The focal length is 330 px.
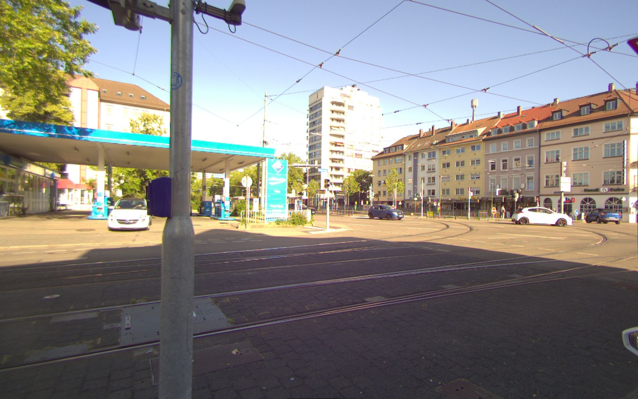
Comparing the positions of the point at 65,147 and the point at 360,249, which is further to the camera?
the point at 65,147

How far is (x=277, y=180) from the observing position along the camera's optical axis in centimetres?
1992

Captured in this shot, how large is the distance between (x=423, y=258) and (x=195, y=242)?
756 centimetres

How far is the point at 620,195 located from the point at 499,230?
4277 centimetres

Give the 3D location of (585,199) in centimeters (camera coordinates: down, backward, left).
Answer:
(-35, -4923, -3969)

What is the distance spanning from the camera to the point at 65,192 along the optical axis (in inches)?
1758

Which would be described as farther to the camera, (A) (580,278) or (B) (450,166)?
(B) (450,166)

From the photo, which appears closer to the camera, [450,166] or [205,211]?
[205,211]

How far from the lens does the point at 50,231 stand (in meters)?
13.7

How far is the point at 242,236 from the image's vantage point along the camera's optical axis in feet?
46.1

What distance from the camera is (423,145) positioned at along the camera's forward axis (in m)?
76.1

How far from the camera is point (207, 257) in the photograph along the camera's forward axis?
25.8 feet

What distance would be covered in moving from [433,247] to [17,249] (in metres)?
12.6

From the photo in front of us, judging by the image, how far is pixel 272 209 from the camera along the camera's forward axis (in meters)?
19.7

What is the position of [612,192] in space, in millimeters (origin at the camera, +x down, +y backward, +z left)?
(-1286, -46321, -41246)

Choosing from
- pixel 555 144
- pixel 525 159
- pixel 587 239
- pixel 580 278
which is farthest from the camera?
pixel 525 159

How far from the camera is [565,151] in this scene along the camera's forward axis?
51.5 m

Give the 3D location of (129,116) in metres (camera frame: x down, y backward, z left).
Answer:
(-12.54, -49.95, 29.30)

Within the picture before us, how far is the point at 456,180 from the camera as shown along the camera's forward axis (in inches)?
2694

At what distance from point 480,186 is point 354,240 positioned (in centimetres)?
6008

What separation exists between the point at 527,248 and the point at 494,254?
7.44 ft

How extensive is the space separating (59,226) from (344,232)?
523 inches

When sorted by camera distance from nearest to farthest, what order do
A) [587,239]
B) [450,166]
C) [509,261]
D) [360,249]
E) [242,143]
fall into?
[509,261], [360,249], [587,239], [242,143], [450,166]
